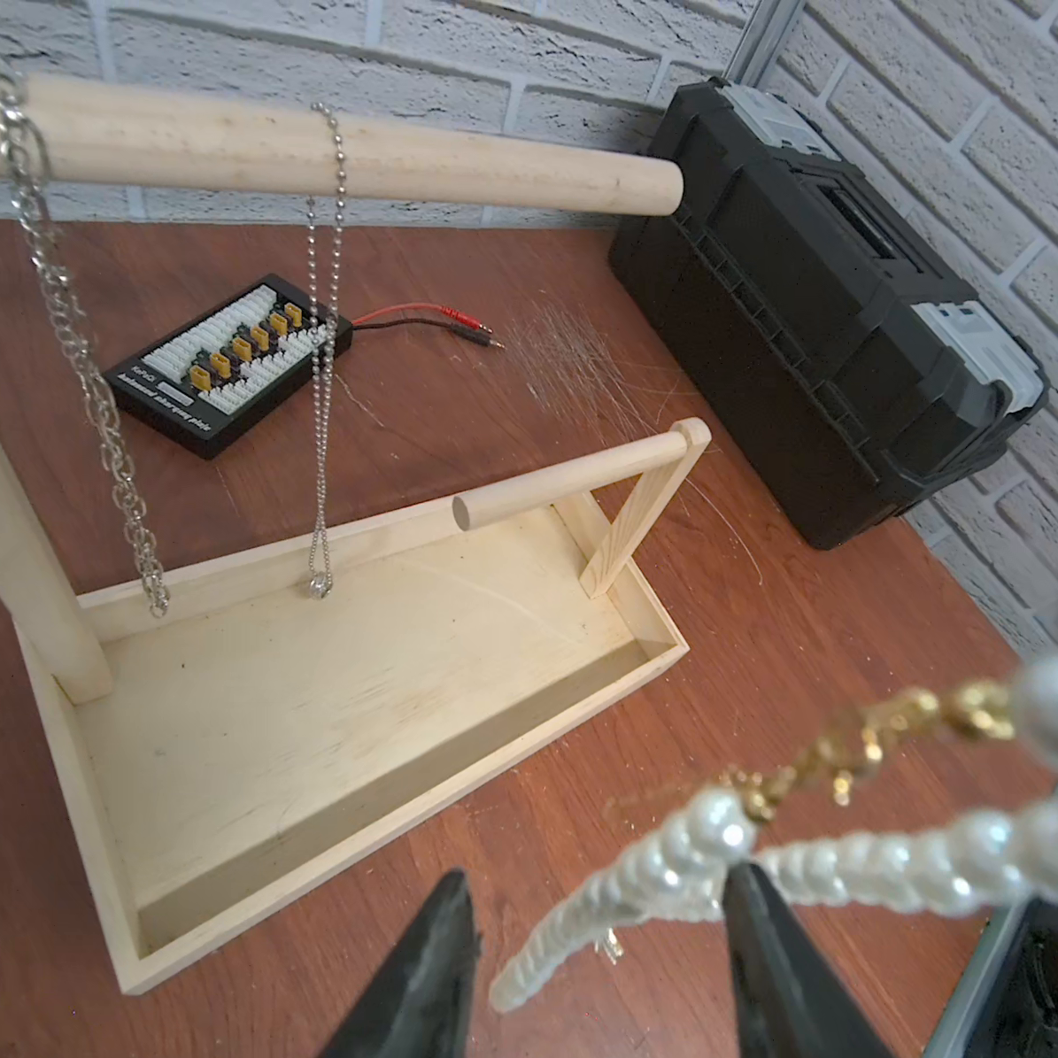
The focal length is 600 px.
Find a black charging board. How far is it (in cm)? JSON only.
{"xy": [163, 400], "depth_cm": 34.6}
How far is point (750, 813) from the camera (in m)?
0.077
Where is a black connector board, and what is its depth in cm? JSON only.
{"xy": [216, 374], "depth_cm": 37.4}
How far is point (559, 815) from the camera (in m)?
0.335
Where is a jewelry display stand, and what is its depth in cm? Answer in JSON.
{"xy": [245, 765], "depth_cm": 28.5}
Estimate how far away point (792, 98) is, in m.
0.668
